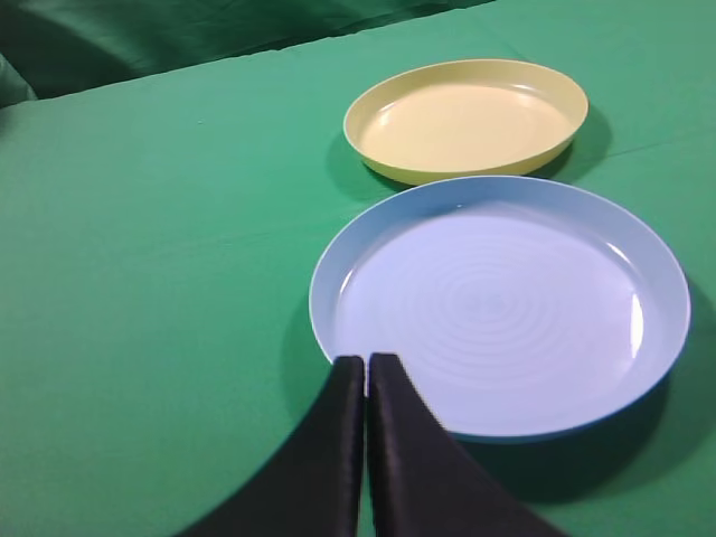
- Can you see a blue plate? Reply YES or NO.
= YES
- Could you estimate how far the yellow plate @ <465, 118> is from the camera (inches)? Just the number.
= 20
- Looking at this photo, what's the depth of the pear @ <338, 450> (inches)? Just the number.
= Not in the image
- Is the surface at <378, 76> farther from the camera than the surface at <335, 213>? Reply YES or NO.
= YES
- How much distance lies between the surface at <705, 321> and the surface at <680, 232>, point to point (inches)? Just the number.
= 3
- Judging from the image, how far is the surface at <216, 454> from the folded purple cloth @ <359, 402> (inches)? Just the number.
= Folded purple cloth not visible
